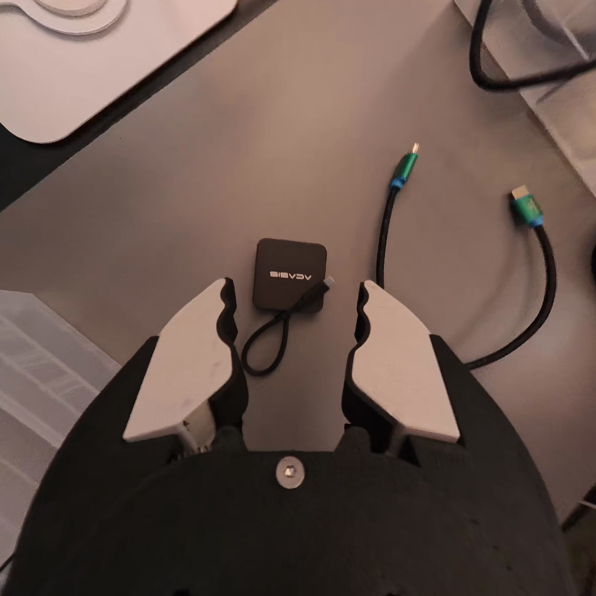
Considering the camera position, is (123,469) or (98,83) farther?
(98,83)

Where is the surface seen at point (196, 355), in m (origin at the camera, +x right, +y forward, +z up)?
(-0.033, 0.082, -0.019)

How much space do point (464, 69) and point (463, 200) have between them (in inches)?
5.15

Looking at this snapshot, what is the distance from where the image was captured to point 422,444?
0.06 metres

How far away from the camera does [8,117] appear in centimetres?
19.2

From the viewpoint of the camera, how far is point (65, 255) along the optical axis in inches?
7.93

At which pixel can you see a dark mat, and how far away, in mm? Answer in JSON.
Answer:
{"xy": [38, 167], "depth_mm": 198}

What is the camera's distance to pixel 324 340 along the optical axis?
23.1 centimetres

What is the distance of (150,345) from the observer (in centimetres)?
8.5

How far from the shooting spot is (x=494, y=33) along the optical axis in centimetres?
23.9

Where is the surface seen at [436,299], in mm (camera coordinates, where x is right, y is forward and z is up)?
(136, 246, -2)

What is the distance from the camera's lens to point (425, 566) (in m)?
0.04

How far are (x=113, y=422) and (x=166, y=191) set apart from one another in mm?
203

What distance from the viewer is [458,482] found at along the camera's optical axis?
0.169ft

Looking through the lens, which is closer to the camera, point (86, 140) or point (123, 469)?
point (123, 469)

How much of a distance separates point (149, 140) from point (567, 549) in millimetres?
612

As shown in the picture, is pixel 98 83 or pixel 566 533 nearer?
pixel 98 83

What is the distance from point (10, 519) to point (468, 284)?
17.31 inches
